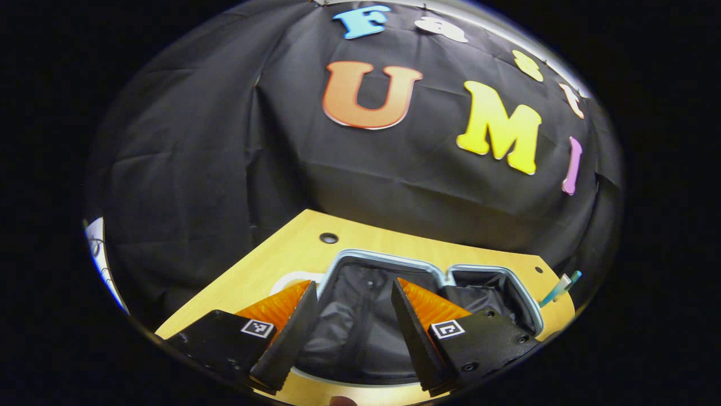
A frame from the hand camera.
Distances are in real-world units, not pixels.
> What is the direct line distance between point (345,282) and point (465,106)? Write numbers in words.
sixty centimetres
> Between point (478,294) and point (347,177), how far is it? Write numbers in words.
forty-nine centimetres
> Measure the straight-line distance from point (443,281) to point (469,92). Write numbers in words.
fifty-eight centimetres
> Point (465,106) is how far from the camera? Write numbers in words.
thirty-nine centimetres
